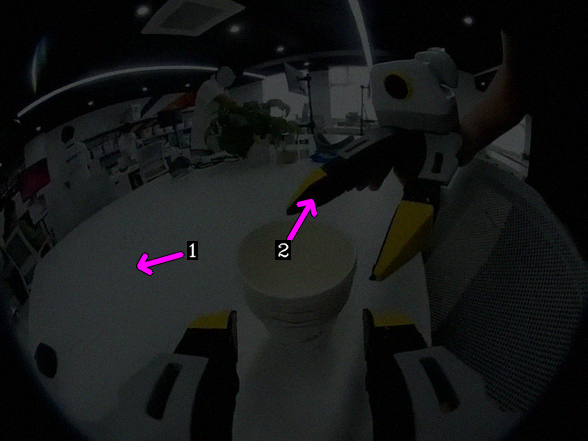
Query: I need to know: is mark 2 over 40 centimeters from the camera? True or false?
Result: false
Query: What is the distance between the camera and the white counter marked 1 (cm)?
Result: around 26.4 centimeters
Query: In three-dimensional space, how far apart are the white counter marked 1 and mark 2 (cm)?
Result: around 33.9 centimeters
